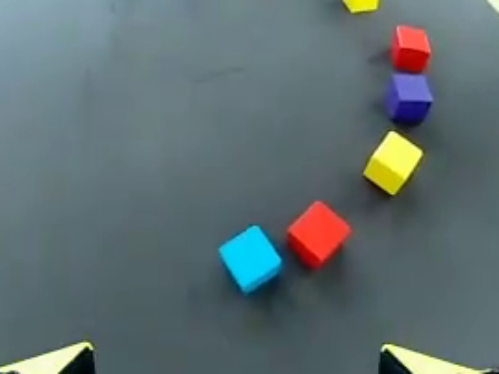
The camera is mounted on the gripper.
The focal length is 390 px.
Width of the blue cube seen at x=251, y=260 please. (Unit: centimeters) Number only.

3.2

